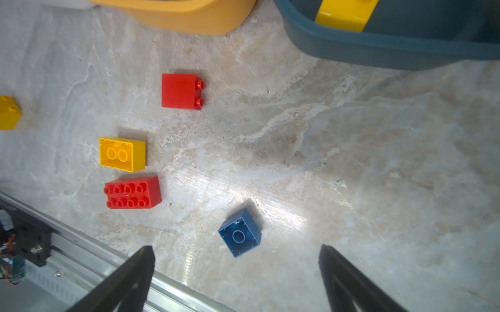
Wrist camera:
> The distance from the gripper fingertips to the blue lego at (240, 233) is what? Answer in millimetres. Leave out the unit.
91
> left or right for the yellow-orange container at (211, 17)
left
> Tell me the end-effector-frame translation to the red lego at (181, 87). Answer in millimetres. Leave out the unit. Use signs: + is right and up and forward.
(-54, 66, 127)
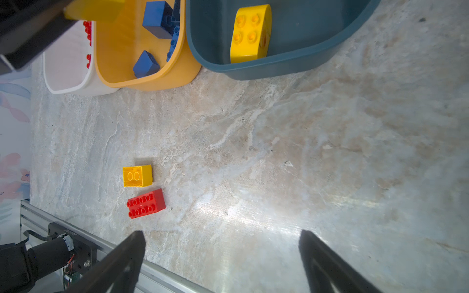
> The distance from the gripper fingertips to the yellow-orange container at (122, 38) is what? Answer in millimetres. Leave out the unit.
326
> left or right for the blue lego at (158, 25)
left
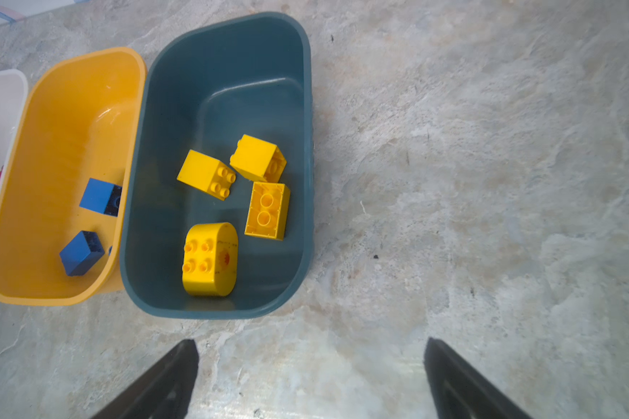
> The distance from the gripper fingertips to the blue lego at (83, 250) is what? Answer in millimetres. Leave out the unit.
311
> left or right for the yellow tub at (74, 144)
left
